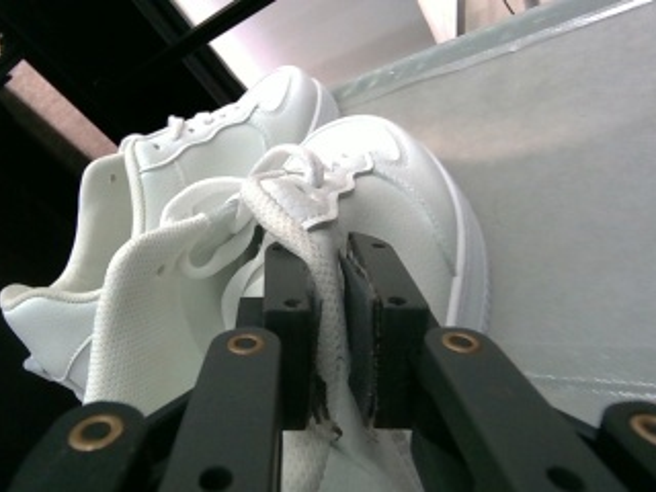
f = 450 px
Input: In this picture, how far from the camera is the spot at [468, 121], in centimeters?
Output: Around 26.5 centimeters
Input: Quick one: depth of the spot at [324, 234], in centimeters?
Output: Around 11.2 centimeters
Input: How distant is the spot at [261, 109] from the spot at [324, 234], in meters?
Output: Around 0.187 meters
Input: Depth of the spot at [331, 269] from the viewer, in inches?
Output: Around 4.0 inches
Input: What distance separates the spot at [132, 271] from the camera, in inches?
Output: Around 4.8 inches
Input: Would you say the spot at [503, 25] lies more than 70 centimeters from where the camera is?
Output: Nope
